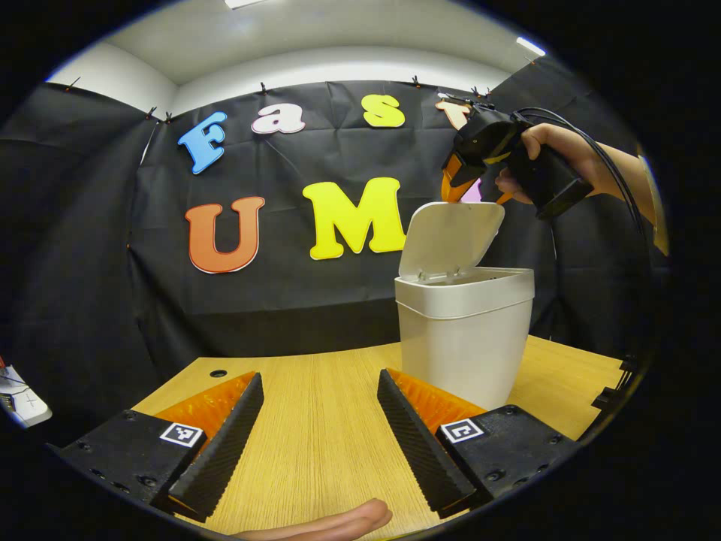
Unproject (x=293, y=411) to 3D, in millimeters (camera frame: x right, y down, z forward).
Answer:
(-113, 299, 364)

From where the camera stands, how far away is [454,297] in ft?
0.871

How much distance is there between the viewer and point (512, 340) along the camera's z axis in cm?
28.8

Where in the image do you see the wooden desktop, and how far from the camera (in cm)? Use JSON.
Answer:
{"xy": [317, 421], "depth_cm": 33.9}

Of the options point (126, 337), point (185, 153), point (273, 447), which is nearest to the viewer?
point (273, 447)

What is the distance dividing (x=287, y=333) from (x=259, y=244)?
0.332 m

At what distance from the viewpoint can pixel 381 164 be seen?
0.807 metres

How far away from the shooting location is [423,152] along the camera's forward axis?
825mm

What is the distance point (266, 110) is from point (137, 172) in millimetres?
601

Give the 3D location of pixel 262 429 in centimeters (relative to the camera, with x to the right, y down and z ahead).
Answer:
(-15.1, 30.7, 29.7)

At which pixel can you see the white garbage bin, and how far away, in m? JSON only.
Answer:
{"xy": [463, 339], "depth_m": 0.273}

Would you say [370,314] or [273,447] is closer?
[273,447]

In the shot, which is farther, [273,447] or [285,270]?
[285,270]

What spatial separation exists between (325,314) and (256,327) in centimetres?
22.1

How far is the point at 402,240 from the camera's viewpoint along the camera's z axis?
785 millimetres

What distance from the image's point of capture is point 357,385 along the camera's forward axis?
0.467 meters

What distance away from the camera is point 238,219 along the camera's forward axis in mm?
692

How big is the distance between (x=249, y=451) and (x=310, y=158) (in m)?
0.931

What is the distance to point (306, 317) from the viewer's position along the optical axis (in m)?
0.694
